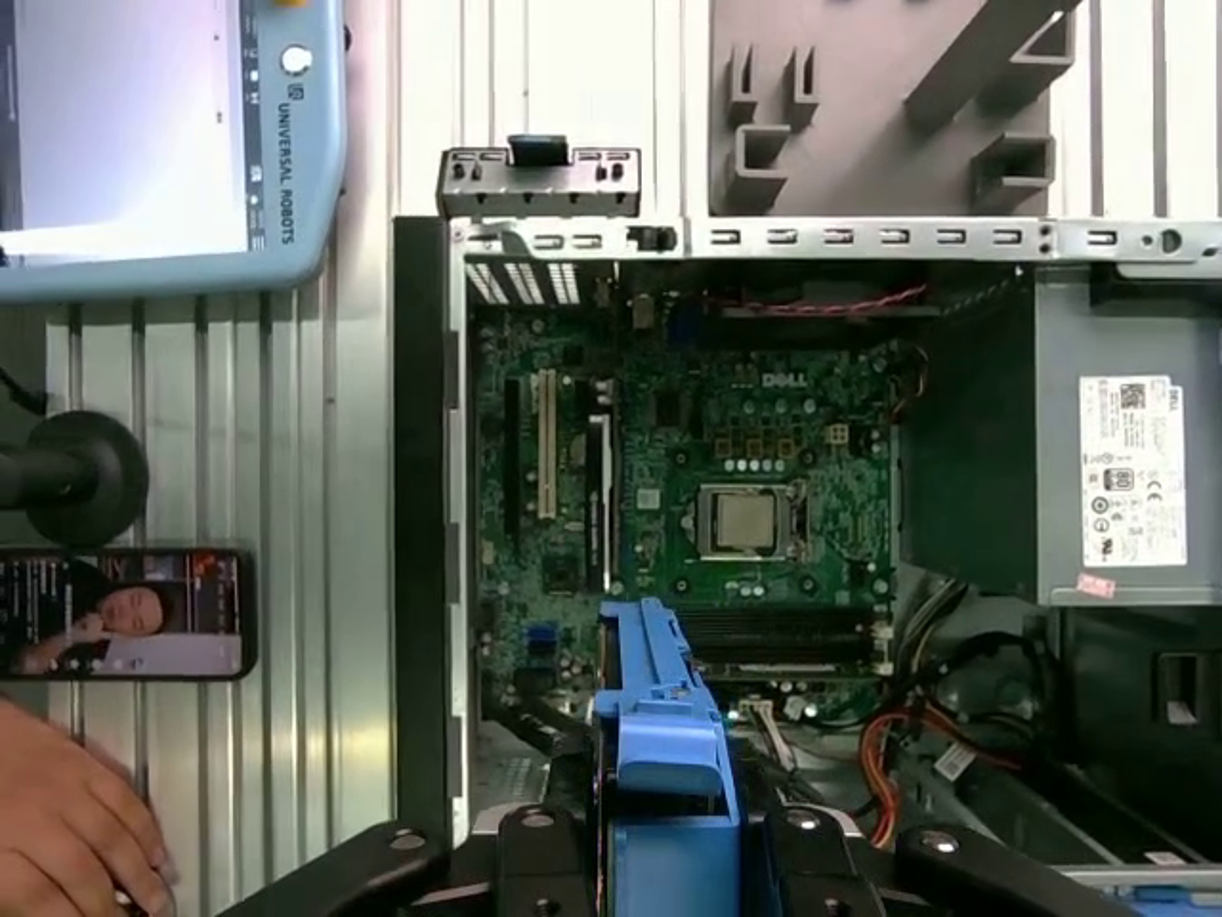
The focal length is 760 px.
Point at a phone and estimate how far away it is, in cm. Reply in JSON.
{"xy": [111, 612], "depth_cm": 44.8}
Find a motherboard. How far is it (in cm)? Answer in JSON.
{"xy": [715, 482], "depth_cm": 44.4}
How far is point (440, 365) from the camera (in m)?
0.29
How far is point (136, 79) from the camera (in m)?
0.43
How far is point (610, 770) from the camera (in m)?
0.13
